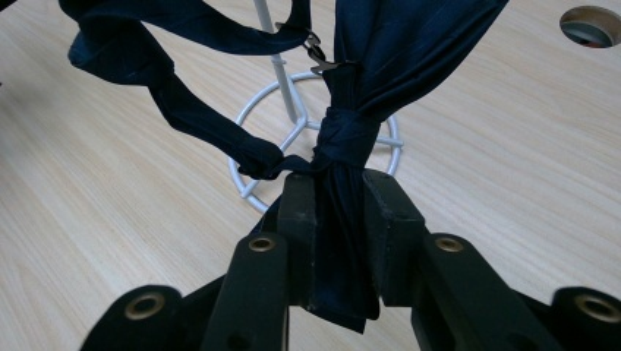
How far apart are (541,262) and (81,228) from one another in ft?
1.096

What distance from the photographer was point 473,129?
9.64 inches

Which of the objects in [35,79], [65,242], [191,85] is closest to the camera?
[65,242]

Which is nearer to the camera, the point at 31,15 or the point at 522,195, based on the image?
the point at 522,195

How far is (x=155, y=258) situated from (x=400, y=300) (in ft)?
0.687

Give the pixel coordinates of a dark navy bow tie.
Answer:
(381, 66)

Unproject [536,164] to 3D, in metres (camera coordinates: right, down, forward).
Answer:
(0.163, -0.008, 0.227)

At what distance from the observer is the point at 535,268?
20.0 centimetres

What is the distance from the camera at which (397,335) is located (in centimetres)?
19.4

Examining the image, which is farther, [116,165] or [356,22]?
[116,165]

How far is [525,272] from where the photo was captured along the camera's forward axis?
0.200 meters

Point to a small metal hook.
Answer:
(315, 50)

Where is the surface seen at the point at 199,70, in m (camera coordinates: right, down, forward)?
(-0.106, -0.101, 0.306)

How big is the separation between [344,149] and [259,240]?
1.67 inches

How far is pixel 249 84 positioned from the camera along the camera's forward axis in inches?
11.45

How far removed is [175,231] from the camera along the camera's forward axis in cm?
24.1

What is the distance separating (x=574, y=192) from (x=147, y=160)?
32.6cm

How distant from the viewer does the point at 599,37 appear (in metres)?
0.275

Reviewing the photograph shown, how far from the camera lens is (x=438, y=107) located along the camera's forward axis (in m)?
0.257
